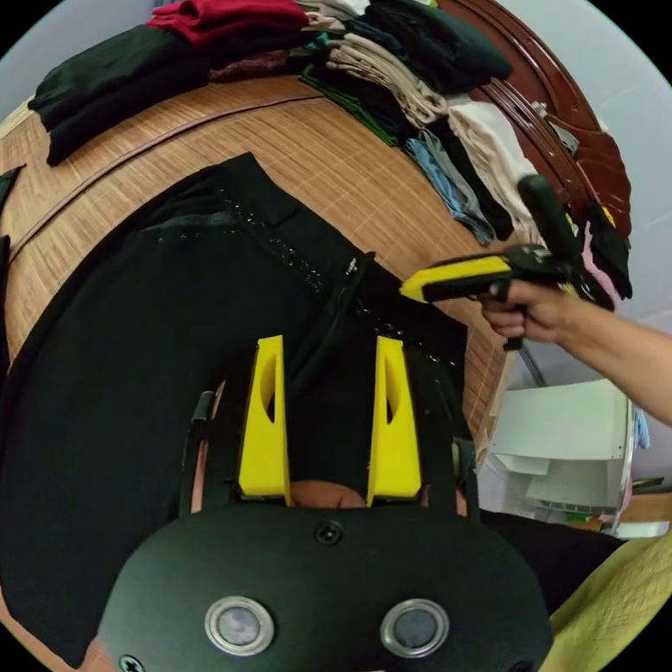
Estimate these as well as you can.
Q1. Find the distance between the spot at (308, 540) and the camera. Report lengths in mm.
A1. Around 44 mm.

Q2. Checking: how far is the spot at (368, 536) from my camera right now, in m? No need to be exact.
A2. Around 0.05 m.

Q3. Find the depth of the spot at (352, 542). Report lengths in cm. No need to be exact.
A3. Around 4 cm.

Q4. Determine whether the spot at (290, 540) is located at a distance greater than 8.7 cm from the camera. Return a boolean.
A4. False

